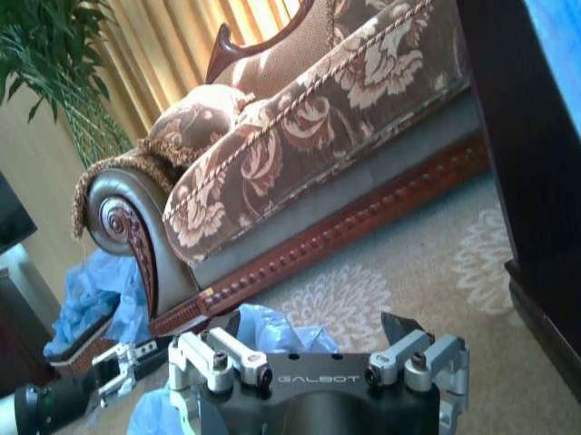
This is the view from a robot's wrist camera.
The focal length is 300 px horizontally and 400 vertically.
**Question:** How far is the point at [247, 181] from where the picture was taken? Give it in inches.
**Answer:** 33.3

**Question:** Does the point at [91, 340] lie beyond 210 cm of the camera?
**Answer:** no

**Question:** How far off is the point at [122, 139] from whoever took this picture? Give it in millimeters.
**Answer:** 2343

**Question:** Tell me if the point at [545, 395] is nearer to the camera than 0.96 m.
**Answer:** yes

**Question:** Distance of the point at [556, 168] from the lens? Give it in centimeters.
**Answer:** 45.6

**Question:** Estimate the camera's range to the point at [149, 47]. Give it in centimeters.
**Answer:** 241.2

